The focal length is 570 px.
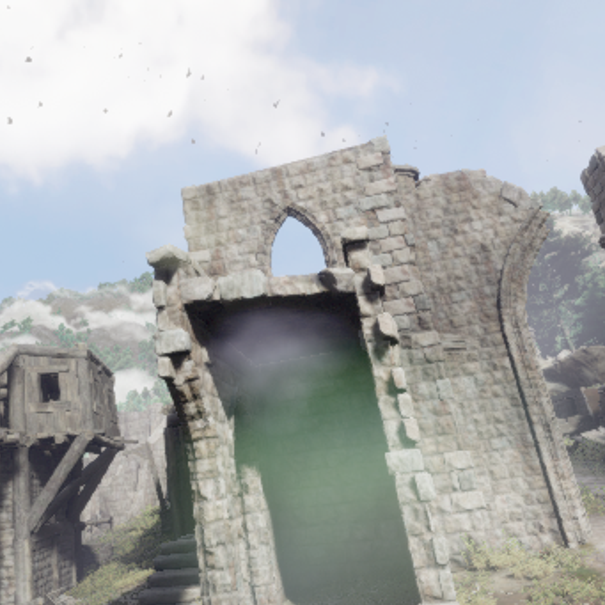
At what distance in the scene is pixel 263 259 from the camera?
610 inches

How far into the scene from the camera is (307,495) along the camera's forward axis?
45.0ft

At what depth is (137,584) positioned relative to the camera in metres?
18.2

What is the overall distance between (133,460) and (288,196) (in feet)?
117

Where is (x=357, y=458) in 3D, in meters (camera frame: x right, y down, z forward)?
(1.20, 3.67, 13.81)

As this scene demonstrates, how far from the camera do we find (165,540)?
89.4 feet

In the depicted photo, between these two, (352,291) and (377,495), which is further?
(377,495)

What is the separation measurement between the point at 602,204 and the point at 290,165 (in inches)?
448

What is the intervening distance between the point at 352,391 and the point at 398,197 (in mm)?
5273

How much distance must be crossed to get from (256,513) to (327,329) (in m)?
4.12

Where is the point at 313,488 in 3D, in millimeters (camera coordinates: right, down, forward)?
(163, 4405, 13750)

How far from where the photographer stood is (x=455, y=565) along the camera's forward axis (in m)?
13.0

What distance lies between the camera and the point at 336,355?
14.6 m

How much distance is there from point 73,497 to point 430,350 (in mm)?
13911

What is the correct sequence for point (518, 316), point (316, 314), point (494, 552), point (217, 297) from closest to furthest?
point (217, 297)
point (316, 314)
point (494, 552)
point (518, 316)

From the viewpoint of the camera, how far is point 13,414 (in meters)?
17.2

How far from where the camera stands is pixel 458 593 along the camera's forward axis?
35.8 ft

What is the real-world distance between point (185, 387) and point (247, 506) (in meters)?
4.05

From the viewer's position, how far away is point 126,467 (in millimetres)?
45204

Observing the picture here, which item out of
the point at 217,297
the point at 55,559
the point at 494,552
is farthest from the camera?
the point at 55,559

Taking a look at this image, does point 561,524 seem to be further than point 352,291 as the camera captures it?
Yes

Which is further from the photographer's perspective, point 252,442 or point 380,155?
point 380,155

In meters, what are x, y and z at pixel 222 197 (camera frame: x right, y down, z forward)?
(-2.39, -3.05, 16.26)
